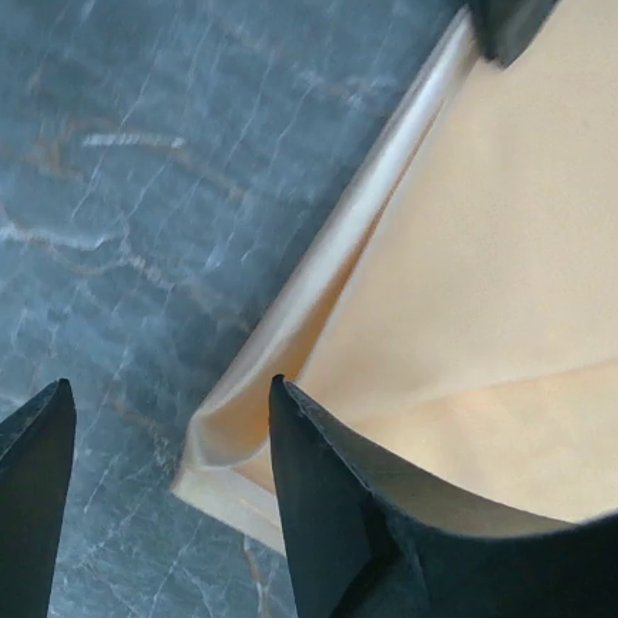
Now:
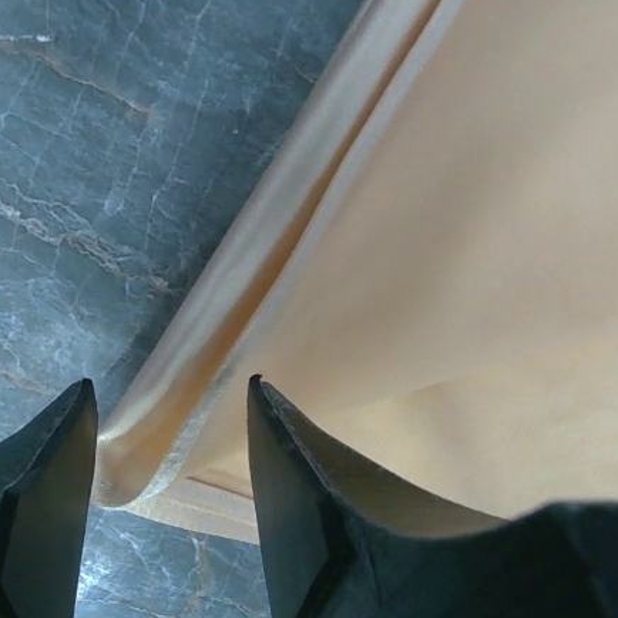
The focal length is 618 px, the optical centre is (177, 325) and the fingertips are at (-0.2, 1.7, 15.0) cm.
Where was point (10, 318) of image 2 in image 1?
[123, 351]
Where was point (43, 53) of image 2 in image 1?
[175, 153]
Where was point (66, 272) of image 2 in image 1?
[172, 314]
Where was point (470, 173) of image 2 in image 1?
[459, 251]
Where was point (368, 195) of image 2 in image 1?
[392, 263]
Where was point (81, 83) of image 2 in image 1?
[199, 174]
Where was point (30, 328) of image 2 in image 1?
[138, 360]
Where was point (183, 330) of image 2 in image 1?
[249, 358]
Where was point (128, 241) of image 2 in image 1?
[222, 290]
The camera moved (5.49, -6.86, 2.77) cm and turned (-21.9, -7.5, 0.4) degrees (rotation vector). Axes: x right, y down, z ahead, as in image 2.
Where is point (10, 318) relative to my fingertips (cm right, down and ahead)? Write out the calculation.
In image 1: (123, 351)
Lens distortion: small
Without the rotation = (123, 351) rotated by (21.9, 7.5, -0.4) degrees = (204, 106)
Parallax in y = 106 − 318 = -212 px
Pixels from centre = 106 − 325 = -219 px
Depth = (focal length × move down − pixels from centre × move ahead) / parallax = (618 × (-6.86) − (-219) × 2.77) / (-212) = (-4239.48 − (-606.63)) / (-212) = -3632.85 / (-212) = 17.1 cm
Right of the camera = (x − centre x) × depth / focal length = (10 − 177) × 17.1 / 618 = -4.6 cm
Down from the camera = (y − centre y) × depth / focal length = (318 − 325) × 17.1 / 618 = -0.2 cm
From the fingertips = (right, down, depth) − fingertips = (-4.6, -0.2, 17.1) − (-0.2, 1.7, 15.0) = (-4.4, -1.9, 2.1) cm
Between the fingers? no
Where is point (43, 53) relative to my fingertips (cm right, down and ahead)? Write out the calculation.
In image 1: (175, 153)
Lens distortion: small
Without the rotation = (175, 153) rotated by (21.9, 7.5, -0.4) degrees = (263, -152)
Parallax in x = 263 − 43 = 220 px
Pixels from centre = 263 − 177 = 86 px
Depth = (focal length × move right − pixels from centre × move ahead) / parallax = (618 × 5.49 − 86 × 2.77) / 220 = (3392.82 − 238.22) / 220 = 3154.6 / 220 = 14.3 cm
Right of the camera = (x − centre x) × depth / focal length = (43 − 177) × 14.3 / 618 = -3.1 cm
Down from the camera = (y − centre y) × depth / focal length = (53 − 325) × 14.3 / 618 = -6.3 cm
From the fingertips = (right, down, depth) − fingertips = (-3.1, -6.3, 14.3) − (-0.2, 1.7, 15.0) = (-2.9, -8.0, -0.7) cm
Between the fingers? no
